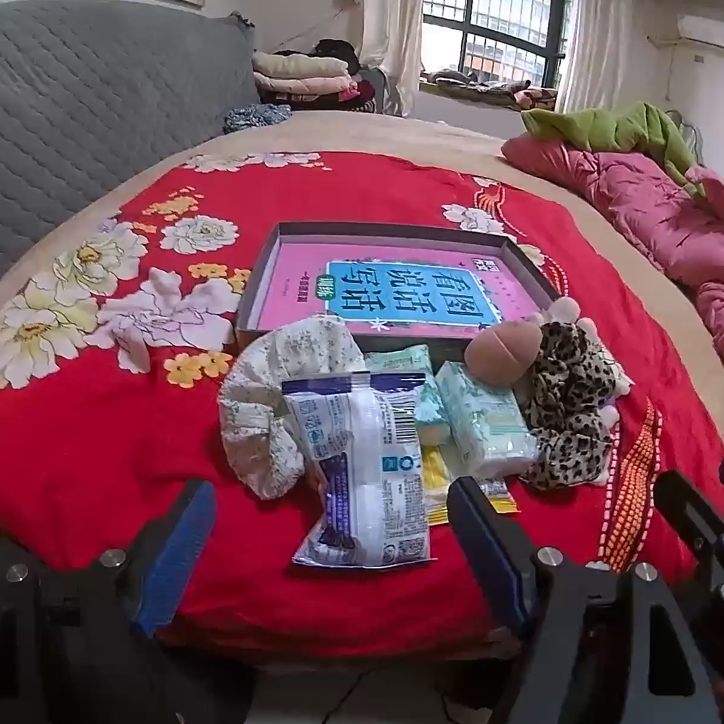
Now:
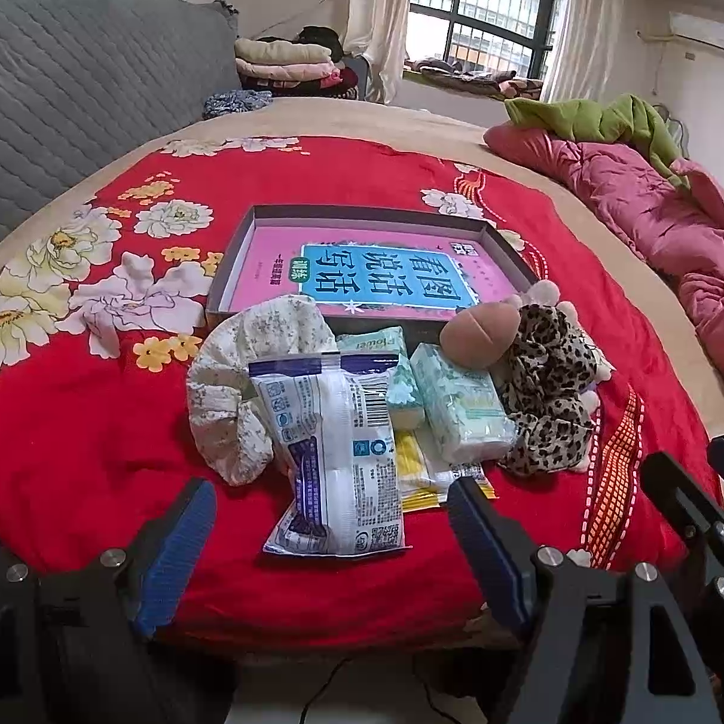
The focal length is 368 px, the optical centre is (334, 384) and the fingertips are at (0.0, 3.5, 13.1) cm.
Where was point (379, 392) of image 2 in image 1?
[407, 410]
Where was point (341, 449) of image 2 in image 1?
[370, 465]
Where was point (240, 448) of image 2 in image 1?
[272, 463]
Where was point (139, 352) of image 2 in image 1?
[170, 368]
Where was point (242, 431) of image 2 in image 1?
[274, 448]
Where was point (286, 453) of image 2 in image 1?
[317, 468]
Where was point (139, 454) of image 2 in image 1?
[172, 467]
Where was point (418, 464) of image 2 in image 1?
[443, 479]
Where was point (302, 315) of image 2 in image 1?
[332, 335]
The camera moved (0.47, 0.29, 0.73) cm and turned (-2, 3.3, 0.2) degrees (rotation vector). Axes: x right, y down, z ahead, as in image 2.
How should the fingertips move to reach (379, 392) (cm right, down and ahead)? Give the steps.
Match in image 1: (407, 410)
Lens distortion: small
Without the rotation = (407, 410) rotated by (2, -3.3, -0.2) degrees = (385, 397)
Shift in x = 385 − 379 = 6 px, too small to triangulate
Depth ≈ 17.9 cm
Right of the camera = (x − centre x) × depth / focal length = (379 − 334) × 17.9 / 368 = 2.2 cm
Down from the camera = (y − centre y) × depth / focal length = (392 − 384) × 17.9 / 368 = 0.4 cm
Offset = (right, down, depth) − fingertips = (2.2, 0.4, 17.9) − (0.0, 3.5, 13.1) = (2.2, -3.1, 4.8) cm
Is that point where the fingertips would close? no
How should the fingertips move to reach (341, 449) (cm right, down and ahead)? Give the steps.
Match in image 1: (370, 465)
Lens distortion: small
Without the rotation = (370, 465) rotated by (2, -3.3, -0.2) degrees = (349, 451)
Shift in x = 349 − 341 = 8 px, too small to triangulate
Depth ≈ 17.5 cm
Right of the camera = (x − centre x) × depth / focal length = (341 − 334) × 17.5 / 368 = 0.3 cm
Down from the camera = (y − centre y) × depth / focal length = (449 − 384) × 17.5 / 368 = 3.1 cm
Offset = (right, down, depth) − fingertips = (0.3, 3.1, 17.5) − (0.0, 3.5, 13.1) = (0.3, -0.4, 4.4) cm
Is that point where the fingertips would close? no
